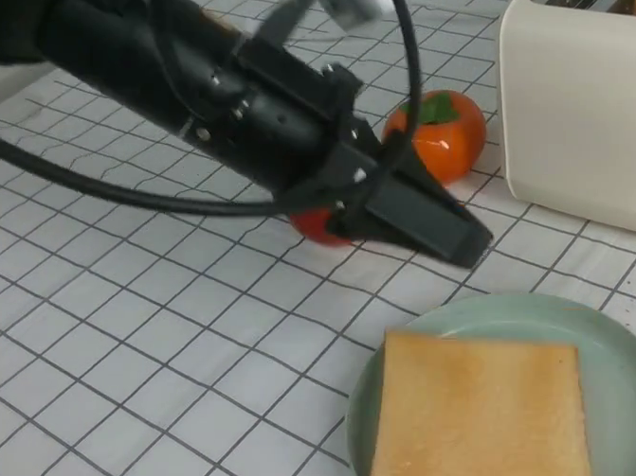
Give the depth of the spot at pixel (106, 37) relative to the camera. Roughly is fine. 0.38 meters
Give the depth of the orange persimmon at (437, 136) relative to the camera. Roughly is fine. 0.66 meters
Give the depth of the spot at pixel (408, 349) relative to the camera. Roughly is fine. 0.51 meters
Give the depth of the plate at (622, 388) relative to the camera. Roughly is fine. 0.49 meters
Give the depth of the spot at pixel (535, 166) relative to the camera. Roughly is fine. 0.59 meters
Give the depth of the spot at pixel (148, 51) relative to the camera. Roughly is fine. 0.38 meters
